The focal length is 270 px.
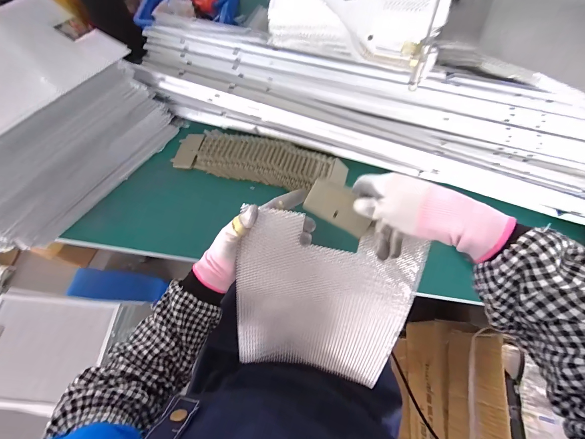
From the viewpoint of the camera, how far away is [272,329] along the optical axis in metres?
0.480

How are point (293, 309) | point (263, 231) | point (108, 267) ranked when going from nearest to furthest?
1. point (263, 231)
2. point (293, 309)
3. point (108, 267)

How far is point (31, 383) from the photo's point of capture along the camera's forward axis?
2.519 feet

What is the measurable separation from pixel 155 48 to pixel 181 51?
2.50 inches

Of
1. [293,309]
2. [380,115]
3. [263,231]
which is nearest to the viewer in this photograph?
[263,231]

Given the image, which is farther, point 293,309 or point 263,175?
point 263,175

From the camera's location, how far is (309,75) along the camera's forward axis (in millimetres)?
516

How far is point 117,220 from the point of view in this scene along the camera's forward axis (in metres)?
0.604

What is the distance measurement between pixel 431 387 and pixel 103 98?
38.59 inches

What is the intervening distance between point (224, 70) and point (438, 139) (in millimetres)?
435

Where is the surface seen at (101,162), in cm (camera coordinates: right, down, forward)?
(-36.0, -10.8, 51.1)

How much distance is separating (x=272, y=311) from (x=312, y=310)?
6.9cm

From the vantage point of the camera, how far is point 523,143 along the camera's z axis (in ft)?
1.618

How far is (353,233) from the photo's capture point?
354 mm

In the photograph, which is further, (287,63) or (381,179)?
(287,63)

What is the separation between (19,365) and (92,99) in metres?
0.852

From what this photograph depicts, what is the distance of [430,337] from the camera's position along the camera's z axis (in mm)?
752

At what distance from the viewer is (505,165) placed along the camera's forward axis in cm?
49.1

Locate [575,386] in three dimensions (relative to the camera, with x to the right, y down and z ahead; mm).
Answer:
(230, 136, 220)

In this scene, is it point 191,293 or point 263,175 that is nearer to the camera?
point 191,293

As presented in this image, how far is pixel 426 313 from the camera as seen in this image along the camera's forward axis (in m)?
1.204

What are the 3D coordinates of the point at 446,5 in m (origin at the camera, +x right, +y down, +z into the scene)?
(0.217, -0.301, 0.381)

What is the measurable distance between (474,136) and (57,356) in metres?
1.215
